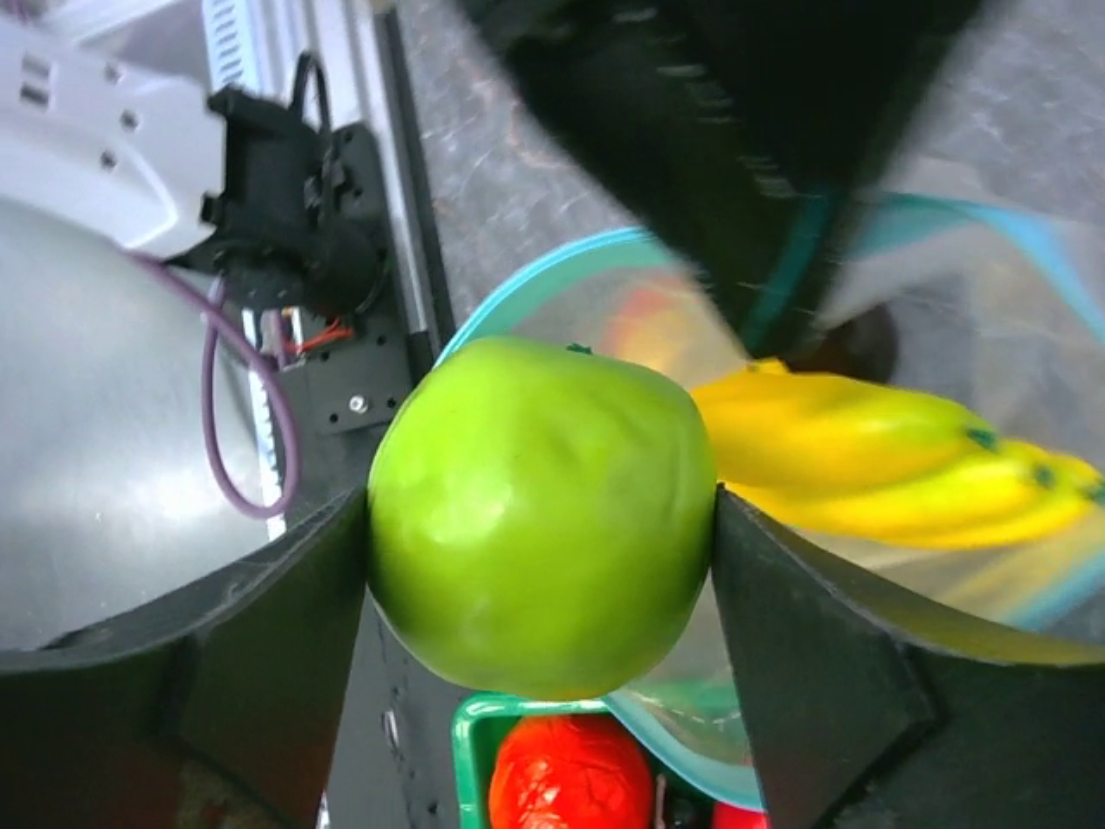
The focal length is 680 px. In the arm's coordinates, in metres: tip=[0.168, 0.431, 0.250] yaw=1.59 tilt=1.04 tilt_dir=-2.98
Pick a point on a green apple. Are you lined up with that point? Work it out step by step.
Green apple: at (537, 493)
Where the gripper would land if it went straight down: (540, 510)
Error right in the image ≈ 0.007 m
Error up in the image ≈ 0.003 m
Image right, in the arm's axes = (cos(yaw), sin(yaw)) = (cos(1.59), sin(1.59)) = (-0.019, 1.000)
Image up, in the arm's axes = (-sin(yaw), cos(yaw)) = (-1.000, -0.019)
Move = error right × image right + error up × image up = 0.007 × (-0.019, 1.000) + 0.003 × (-1.000, -0.019) = (-0.003, 0.007) m
Target = tip + move = (0.168, 0.431) + (-0.003, 0.007) = (0.165, 0.438) m
Distance to move = √((-0.003)² + 0.007²) = 0.008 m
Lined up (within 0.02 m)? 0.008 < 0.02, so yes
